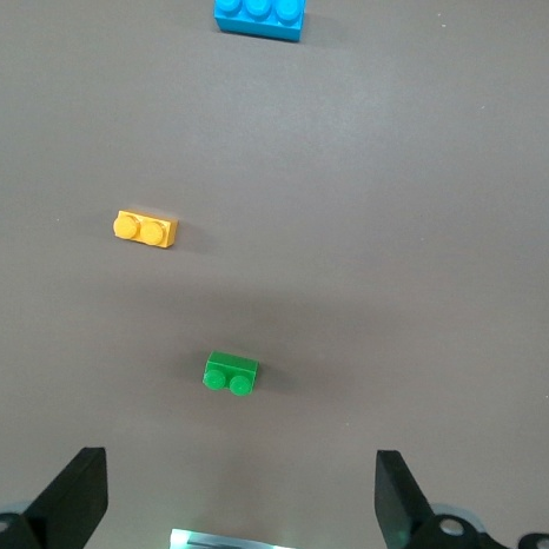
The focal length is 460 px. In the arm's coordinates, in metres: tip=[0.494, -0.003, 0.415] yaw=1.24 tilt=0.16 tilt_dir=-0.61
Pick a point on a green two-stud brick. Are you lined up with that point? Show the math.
Green two-stud brick: at (227, 371)
Spot straight below the gripper: (278, 257)
Offset right in the image ~ -0.063 m
Offset up in the image ~ -0.135 m
Image right, in the arm's axes = (cos(yaw), sin(yaw)) = (cos(1.24), sin(1.24)) = (0.325, 0.946)
Image up, in the arm's axes = (-sin(yaw), cos(yaw)) = (-0.946, 0.325)
Move = offset right * image right + offset up * image up = -0.063 * (0.325, 0.946) + (-0.135) * (-0.946, 0.325) = (0.107, -0.103) m
Target = tip + move = (0.494, -0.003) + (0.107, -0.103) = (0.601, -0.106) m
Distance to move = sqrt(0.107**2 + (-0.103)**2) = 0.149 m
Lined up (within 0.02 m)? 0.149 >= 0.02, so no
